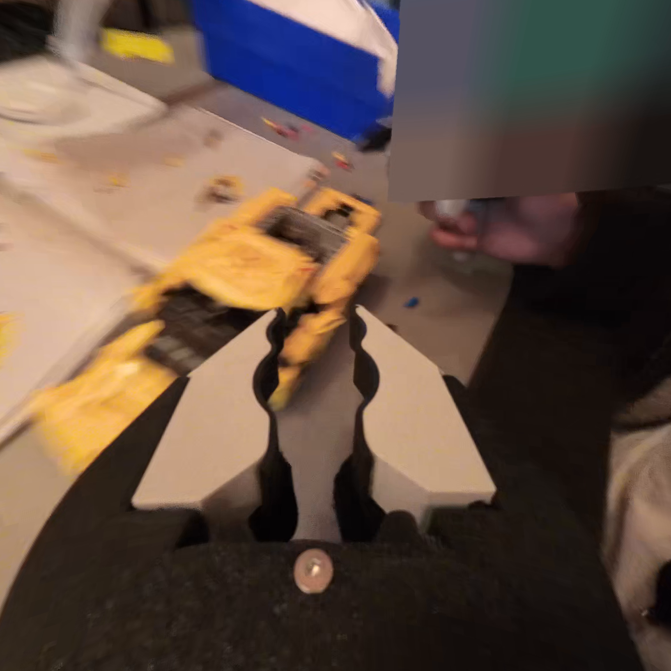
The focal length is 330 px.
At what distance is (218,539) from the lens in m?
0.06

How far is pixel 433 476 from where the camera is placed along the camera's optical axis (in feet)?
0.22

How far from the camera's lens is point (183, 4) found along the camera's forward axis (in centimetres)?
232.0

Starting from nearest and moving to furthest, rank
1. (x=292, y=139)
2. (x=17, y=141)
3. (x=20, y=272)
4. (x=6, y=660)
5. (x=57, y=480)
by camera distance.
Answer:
(x=6, y=660)
(x=57, y=480)
(x=20, y=272)
(x=17, y=141)
(x=292, y=139)

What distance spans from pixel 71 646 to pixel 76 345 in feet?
0.70

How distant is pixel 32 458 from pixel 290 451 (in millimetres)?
147

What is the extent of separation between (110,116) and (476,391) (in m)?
0.49

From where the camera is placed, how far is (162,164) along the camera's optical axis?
1.125 feet

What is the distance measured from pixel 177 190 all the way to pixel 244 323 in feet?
0.66

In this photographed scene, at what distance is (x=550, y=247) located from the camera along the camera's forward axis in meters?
0.31

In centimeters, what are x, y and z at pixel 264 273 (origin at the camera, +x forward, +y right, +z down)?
(20.7, -4.6, -3.8)

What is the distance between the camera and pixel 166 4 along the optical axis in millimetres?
2195

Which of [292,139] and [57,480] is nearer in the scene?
[57,480]

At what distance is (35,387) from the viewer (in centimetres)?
19.3

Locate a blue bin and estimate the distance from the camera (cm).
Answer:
(290, 53), 42.0 cm

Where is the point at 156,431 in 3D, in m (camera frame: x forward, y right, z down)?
(0.074, -0.042, 0.022)

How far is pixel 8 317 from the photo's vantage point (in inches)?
8.13

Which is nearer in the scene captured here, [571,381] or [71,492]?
[71,492]
